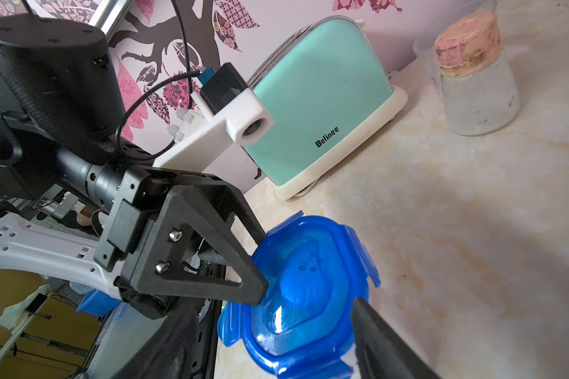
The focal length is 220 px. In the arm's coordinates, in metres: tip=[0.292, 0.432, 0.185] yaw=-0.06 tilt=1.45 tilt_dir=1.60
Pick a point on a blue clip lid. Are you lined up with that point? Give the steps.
Blue clip lid: at (312, 259)
Going straight down, the gripper lands at: (314, 343)
Gap right in the image ≈ 0.010 m
Gap up in the image ≈ 0.040 m
Image right, in the arm's axes = (cos(yaw), sin(yaw)) = (cos(-0.06), sin(-0.06)) = (0.998, -0.060)
Image up, in the arm's axes = (-sin(yaw), cos(yaw)) = (0.060, 0.998)
Move = gap right · image right + gap up · image up = 0.010 · (0.998, -0.060) + 0.040 · (0.060, 0.998) = (0.012, 0.039) m
Target = tip + move = (0.292, 0.432) + (0.012, 0.039) = (0.304, 0.471) m
Length of the move = √(0.012² + 0.039²) = 0.041 m
Lined up (within 0.02 m)? 0.041 ≥ 0.02, so no
